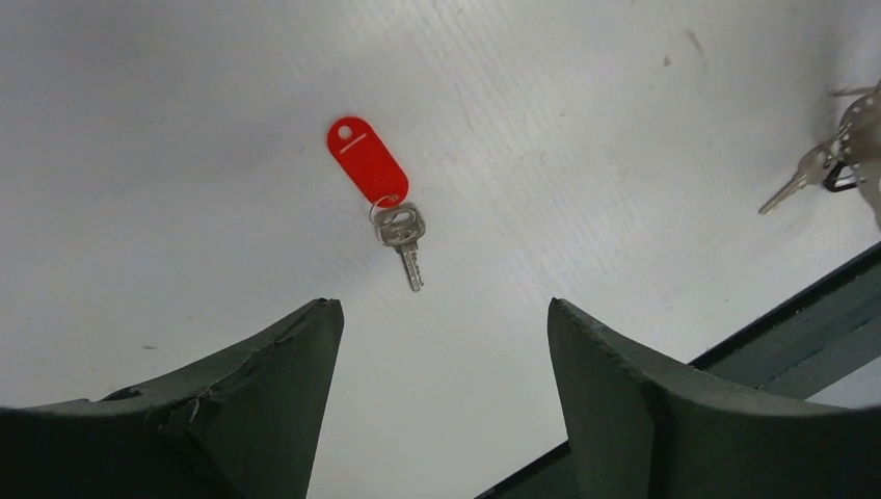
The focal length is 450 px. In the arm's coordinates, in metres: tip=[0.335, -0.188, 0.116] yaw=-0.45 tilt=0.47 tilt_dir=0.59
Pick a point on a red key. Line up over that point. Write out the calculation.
Red key: pixel (358, 151)
Going straight down, the gripper lands at: (398, 207)
Offset right in the image: about -0.017 m
Offset up in the image: about 0.029 m
Image right, in the arm's axes = (cos(yaw), sin(yaw)) = (cos(-0.45), sin(-0.45)) = (0.900, -0.435)
Image up, in the arm's axes = (-sin(yaw), cos(yaw)) = (0.435, 0.900)
Move = offset right * image right + offset up * image up = -0.017 * (0.900, -0.435) + 0.029 * (0.435, 0.900) = (-0.003, 0.033) m
Goal = tip + move = (0.335, -0.188) + (-0.003, 0.033) = (0.332, -0.155) m
Length of the move = sqrt((-0.003)^2 + 0.033^2) = 0.033 m
Lined up before the move (within 0.02 m)? 0.033 >= 0.02, so no
